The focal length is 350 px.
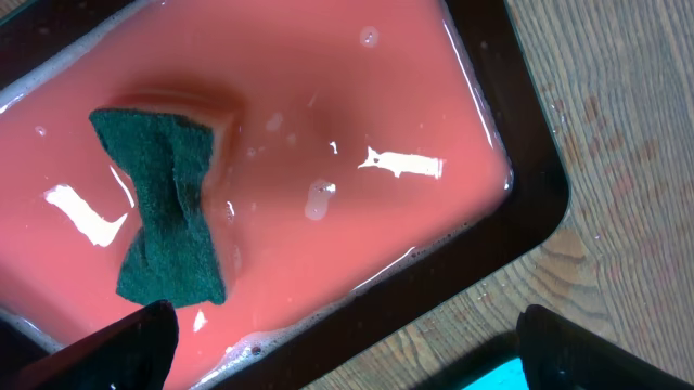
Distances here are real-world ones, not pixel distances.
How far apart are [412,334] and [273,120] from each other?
16.3 cm

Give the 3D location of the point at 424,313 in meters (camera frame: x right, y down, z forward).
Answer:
(0.038, 0.058, 0.174)

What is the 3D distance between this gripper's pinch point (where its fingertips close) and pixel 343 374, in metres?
0.163

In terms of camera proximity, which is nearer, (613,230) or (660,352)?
(613,230)

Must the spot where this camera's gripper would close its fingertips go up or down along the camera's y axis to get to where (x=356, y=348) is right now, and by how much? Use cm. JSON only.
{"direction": "down", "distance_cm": 4.4}

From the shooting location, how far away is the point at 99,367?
0.217ft

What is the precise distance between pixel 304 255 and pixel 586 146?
0.573ft

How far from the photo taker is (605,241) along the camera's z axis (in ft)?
0.763

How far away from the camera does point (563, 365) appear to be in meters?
0.077

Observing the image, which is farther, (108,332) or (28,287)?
(28,287)

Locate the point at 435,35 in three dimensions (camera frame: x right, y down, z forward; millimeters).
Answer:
(40, -74, 161)

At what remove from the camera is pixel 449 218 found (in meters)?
0.196

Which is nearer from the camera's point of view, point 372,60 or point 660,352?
point 372,60

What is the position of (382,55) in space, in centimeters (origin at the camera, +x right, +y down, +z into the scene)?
(1.6, -6.4, 16.1)

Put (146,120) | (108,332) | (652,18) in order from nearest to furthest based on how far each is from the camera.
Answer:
1. (108,332)
2. (146,120)
3. (652,18)

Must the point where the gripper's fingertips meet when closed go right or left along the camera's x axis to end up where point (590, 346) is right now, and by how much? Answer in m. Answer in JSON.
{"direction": "right", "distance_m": 0.049}

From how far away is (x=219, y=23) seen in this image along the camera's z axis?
0.478 ft

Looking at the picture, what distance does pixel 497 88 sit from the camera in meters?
0.161

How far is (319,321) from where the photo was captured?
205 millimetres

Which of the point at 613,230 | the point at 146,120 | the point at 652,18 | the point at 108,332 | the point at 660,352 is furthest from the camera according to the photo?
the point at 660,352

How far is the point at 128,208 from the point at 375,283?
133mm

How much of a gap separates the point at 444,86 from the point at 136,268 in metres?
0.166

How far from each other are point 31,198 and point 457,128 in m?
0.203

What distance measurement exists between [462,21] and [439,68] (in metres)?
0.022

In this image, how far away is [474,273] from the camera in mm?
177

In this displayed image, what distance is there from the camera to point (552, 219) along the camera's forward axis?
17.0 cm

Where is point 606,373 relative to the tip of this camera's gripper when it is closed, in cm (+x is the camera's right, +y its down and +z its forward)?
(4.9, -0.1, -3.1)
